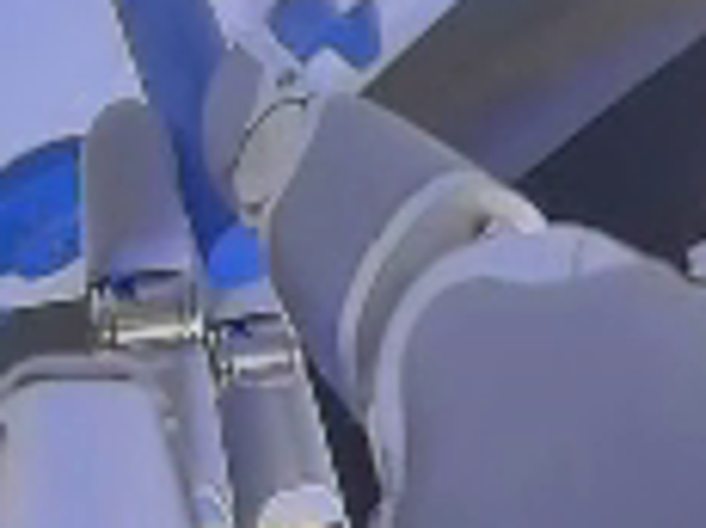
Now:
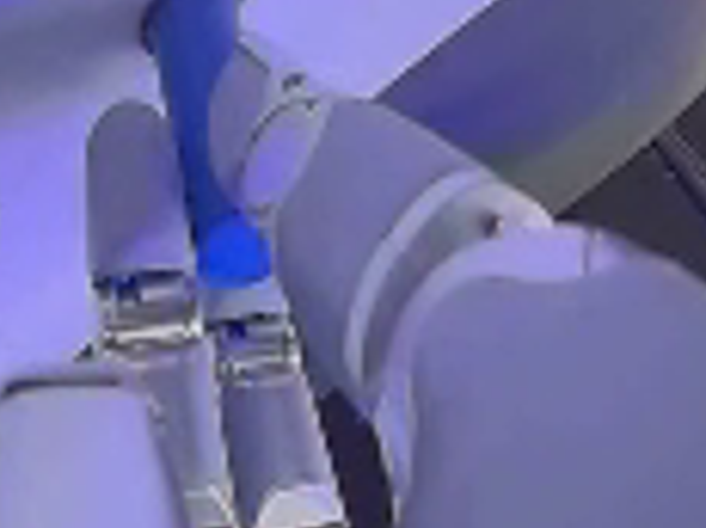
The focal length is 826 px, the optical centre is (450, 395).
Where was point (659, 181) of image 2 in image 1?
out of view
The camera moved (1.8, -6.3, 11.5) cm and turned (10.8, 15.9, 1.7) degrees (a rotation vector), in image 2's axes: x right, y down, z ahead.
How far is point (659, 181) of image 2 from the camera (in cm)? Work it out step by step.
Match in image 1: out of view, so can't triangulate
Depth ≈ 66.2 cm
